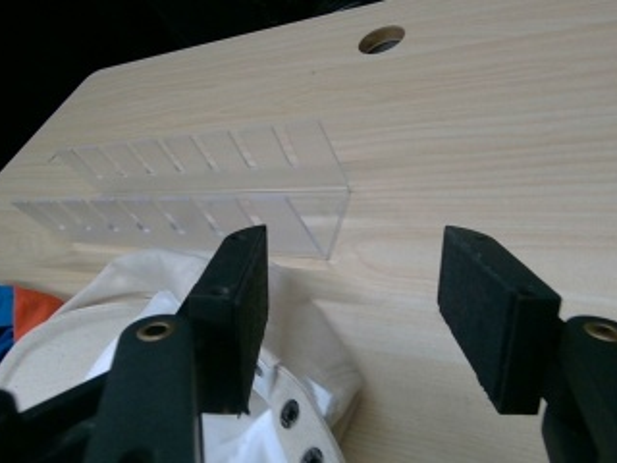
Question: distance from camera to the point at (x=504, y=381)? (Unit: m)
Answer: 0.074 metres

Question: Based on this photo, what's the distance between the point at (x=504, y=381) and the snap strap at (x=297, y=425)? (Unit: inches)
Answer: 3.4 inches

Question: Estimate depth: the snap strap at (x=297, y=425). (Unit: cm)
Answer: 14.0 centimetres

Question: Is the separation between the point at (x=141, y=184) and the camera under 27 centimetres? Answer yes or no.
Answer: no

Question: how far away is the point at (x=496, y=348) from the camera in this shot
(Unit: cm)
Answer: 7.5 centimetres

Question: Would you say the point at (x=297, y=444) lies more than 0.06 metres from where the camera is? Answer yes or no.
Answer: yes

